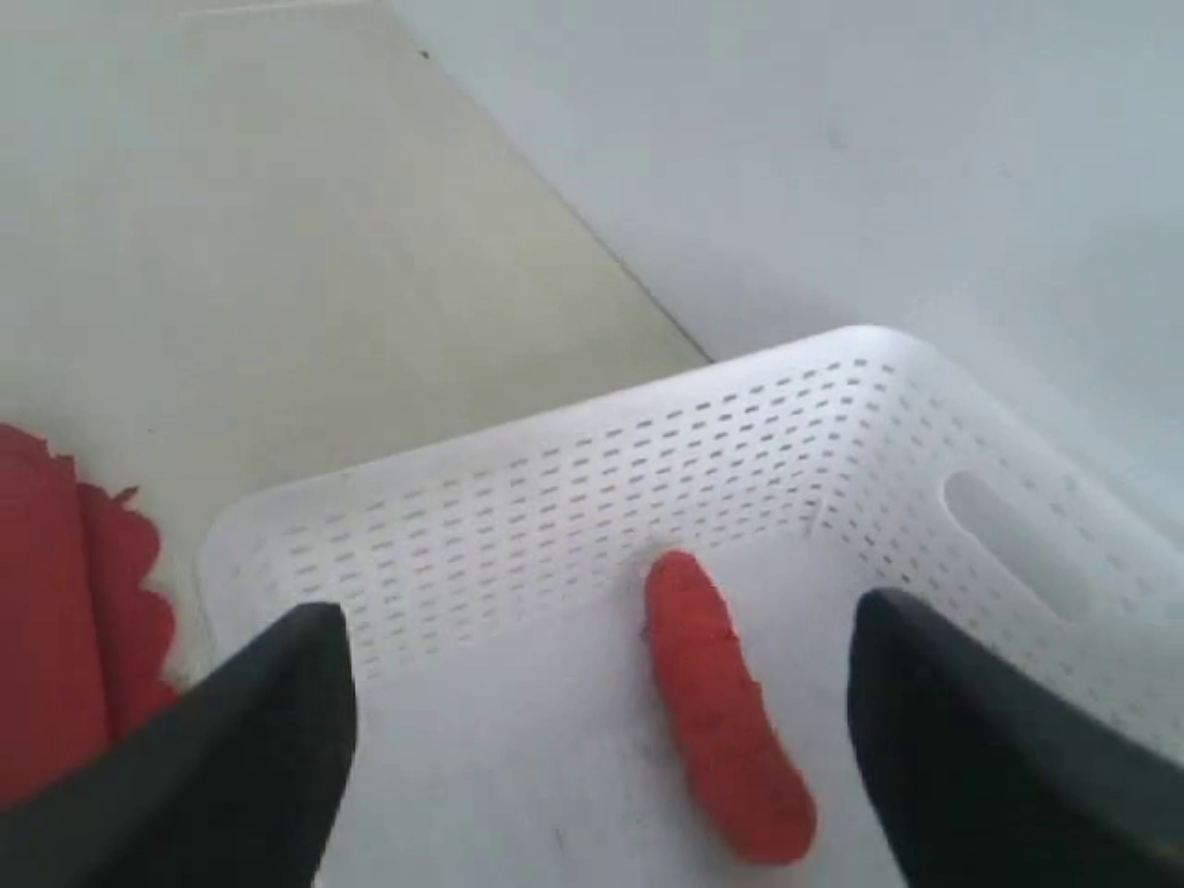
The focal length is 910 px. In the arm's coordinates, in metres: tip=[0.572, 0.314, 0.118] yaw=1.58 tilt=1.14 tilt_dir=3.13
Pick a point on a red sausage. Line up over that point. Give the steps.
Red sausage: at (726, 713)
Going straight down, the gripper lands: below the picture
Offset right in the picture ≈ 0.050 m
Offset up in the picture ≈ 0.066 m
Picture right, in the arm's axes = (cos(yaw), sin(yaw)) = (cos(1.58), sin(1.58)) = (-0.009, 1.000)
Picture up, in the arm's axes = (-sin(yaw), cos(yaw)) = (-1.000, -0.009)
Move = offset right * picture right + offset up * picture up = 0.050 * (-0.009, 1.000) + 0.066 * (-1.000, -0.009) = (-0.066, 0.049) m
Goal = tip + move = (0.572, 0.314) + (-0.066, 0.049) = (0.506, 0.363) m
Length of the move = sqrt((-0.066)^2 + 0.049^2) = 0.082 m
Lined up before the move (within 0.02 m)? 0.082 >= 0.02, so no
